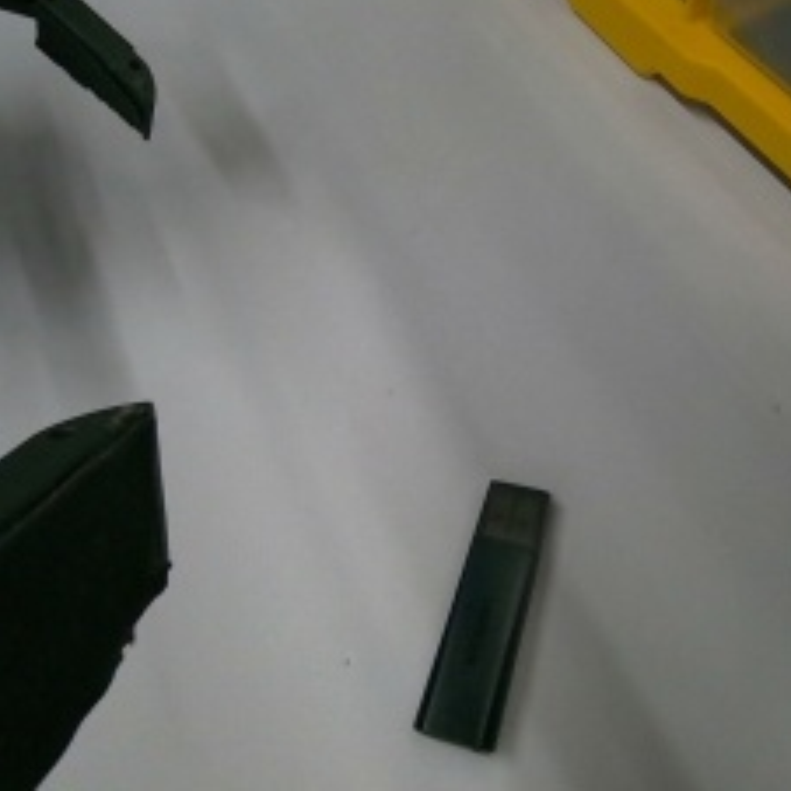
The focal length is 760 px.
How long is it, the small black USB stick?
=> about 61 mm
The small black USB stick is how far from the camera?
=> about 176 mm
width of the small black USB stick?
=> about 17 mm
